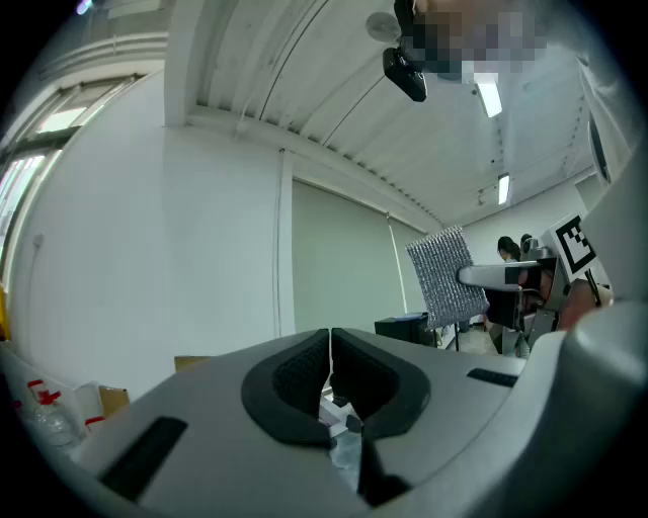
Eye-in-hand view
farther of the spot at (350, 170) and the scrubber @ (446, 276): the spot at (350, 170)
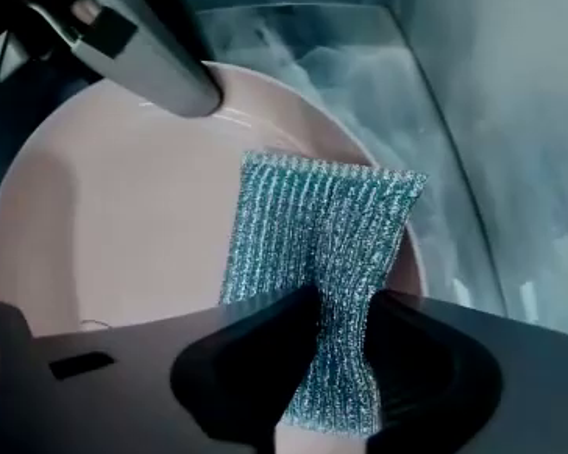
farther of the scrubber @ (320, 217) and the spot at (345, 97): the spot at (345, 97)
